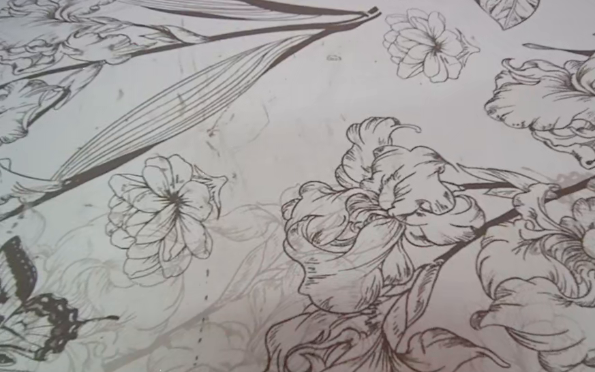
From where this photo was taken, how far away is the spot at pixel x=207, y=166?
approx. 0.230 m
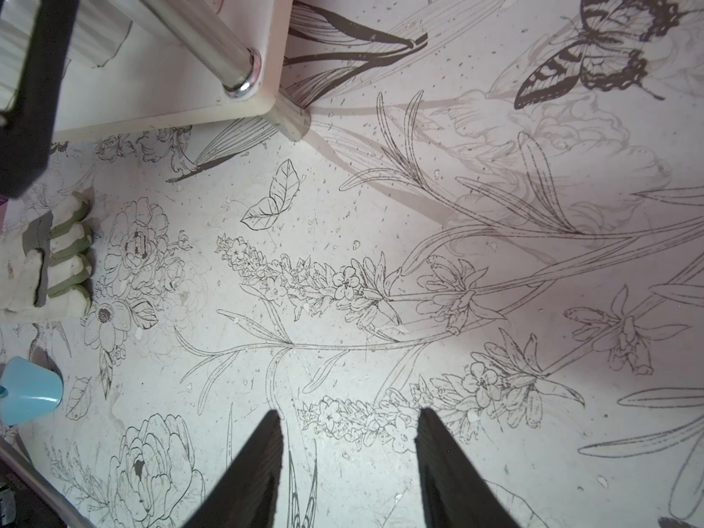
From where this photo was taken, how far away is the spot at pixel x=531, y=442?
approx. 0.159 m
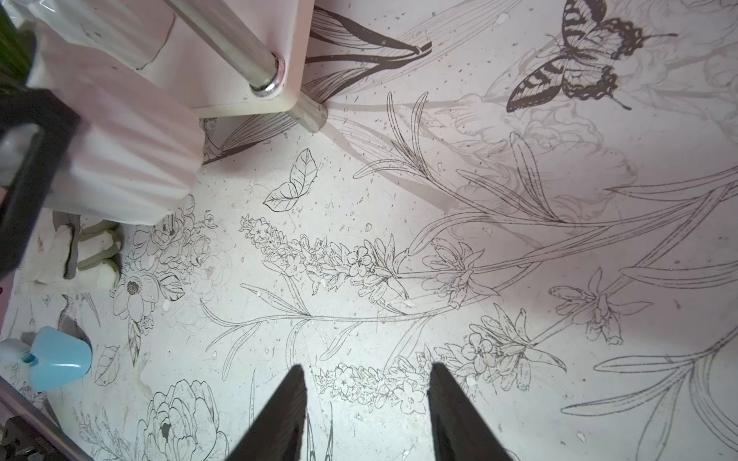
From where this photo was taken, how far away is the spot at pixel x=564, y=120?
approx. 0.177 m
